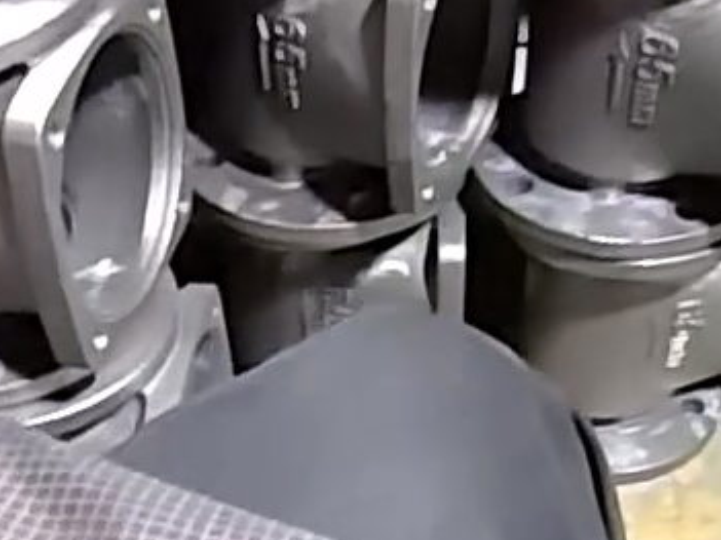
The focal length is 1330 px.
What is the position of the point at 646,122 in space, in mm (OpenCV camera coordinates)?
(158, -82, 733)

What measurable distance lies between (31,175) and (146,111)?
0.471ft

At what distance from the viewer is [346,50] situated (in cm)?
69.7

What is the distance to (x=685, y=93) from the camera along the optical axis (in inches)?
28.29

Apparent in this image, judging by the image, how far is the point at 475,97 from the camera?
31.38 inches

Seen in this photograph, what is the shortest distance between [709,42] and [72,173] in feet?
1.116

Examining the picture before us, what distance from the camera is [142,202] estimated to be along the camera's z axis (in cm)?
70.7

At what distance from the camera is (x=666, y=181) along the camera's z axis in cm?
75.9

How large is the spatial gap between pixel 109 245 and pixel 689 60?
32.0cm

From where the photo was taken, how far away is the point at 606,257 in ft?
2.513

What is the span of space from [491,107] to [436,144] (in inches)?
1.73

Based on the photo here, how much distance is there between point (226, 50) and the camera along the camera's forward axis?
767 millimetres

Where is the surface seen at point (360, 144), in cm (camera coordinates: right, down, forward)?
(0.1, -6.8, 73.8)

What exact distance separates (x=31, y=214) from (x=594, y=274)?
1.132ft

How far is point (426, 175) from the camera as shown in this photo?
726 mm

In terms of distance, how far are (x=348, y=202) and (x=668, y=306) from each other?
0.213 m

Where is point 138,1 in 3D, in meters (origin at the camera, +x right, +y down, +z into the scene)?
(-0.104, -0.126, 0.651)

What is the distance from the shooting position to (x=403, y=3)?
2.157 ft
